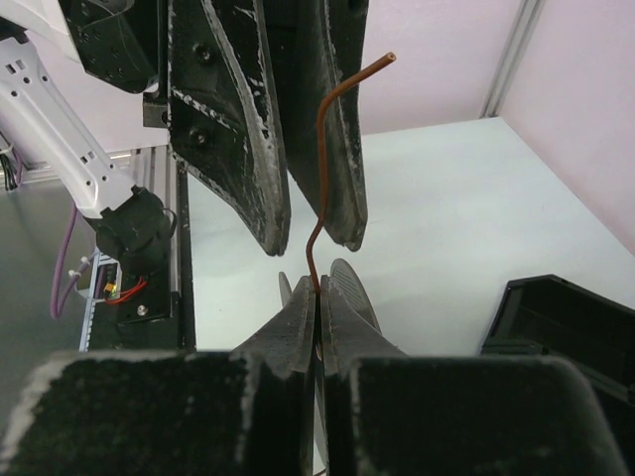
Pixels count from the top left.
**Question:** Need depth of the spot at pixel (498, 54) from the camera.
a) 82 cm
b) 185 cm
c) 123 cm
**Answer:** a

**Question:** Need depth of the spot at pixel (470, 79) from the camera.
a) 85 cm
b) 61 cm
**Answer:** a

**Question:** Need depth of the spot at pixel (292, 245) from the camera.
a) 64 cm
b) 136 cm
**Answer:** a

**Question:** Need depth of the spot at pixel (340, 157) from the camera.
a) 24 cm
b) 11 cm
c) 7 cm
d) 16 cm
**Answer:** b

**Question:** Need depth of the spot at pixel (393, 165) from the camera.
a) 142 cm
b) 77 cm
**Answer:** b

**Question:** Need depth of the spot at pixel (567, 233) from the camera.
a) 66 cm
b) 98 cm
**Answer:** a

